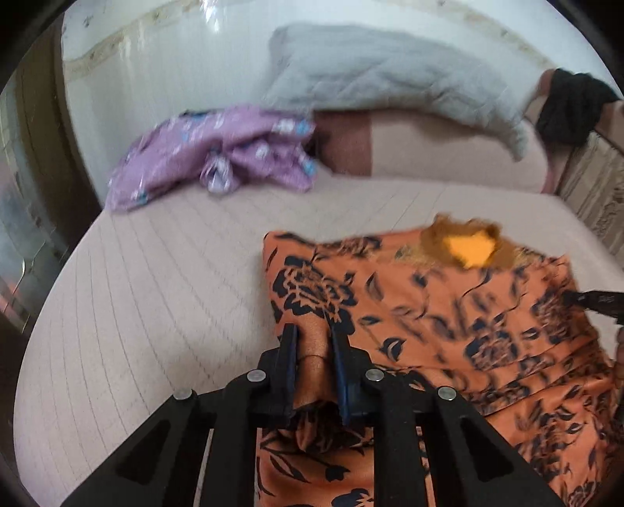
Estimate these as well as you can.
- I want to know how far the pink bolster at (x=429, y=145) is from the camera. In cm, please.
= 40.5
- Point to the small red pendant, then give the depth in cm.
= not in view
- bed visible? (Y/N)
= Y
